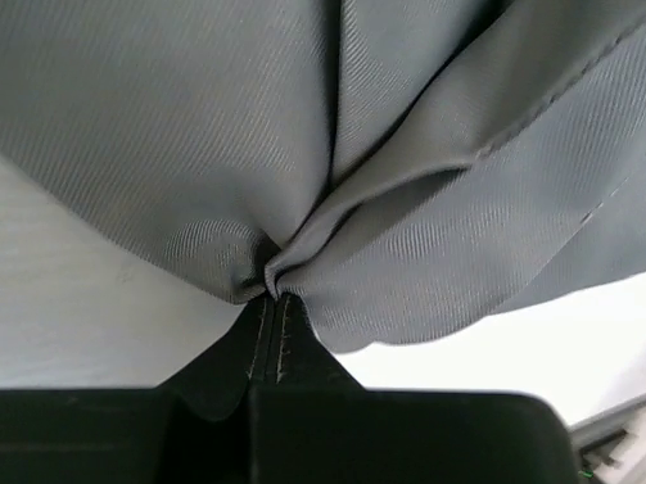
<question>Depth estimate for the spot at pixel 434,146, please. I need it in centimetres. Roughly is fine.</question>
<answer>It's roughly 13 centimetres from the lens.</answer>
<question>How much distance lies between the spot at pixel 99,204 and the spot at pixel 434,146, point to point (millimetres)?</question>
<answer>It comes to 82 millimetres.</answer>
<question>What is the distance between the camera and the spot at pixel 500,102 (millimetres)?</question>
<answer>129 millimetres from the camera.</answer>
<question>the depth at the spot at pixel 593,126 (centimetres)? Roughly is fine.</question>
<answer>Approximately 13 centimetres.</answer>
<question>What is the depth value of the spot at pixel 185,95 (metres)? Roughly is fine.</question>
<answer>The spot at pixel 185,95 sits about 0.10 metres away.</answer>
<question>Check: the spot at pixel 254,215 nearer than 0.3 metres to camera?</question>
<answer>yes</answer>
